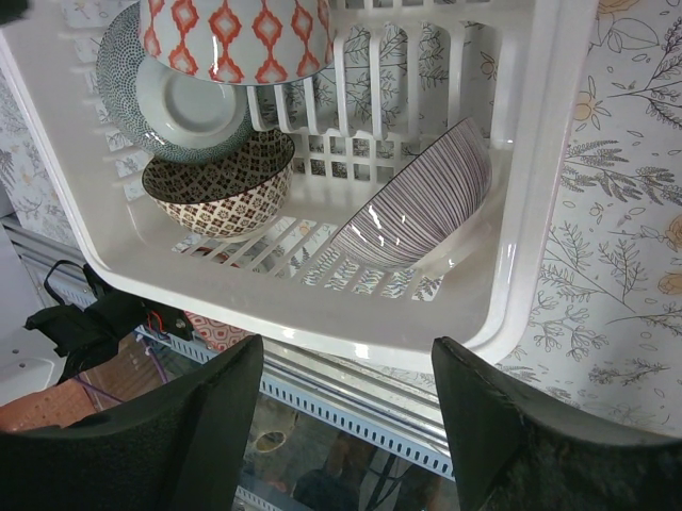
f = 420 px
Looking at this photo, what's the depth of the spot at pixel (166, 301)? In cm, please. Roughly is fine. Approximately 31 cm.
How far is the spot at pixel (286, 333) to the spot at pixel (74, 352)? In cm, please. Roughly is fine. Looks like 37 cm.
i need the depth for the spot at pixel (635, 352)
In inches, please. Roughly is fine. The depth is 13 in.
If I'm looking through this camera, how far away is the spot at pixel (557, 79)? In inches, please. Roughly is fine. About 6 in.
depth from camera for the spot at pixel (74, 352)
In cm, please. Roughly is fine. It's 49 cm away.
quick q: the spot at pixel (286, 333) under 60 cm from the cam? yes
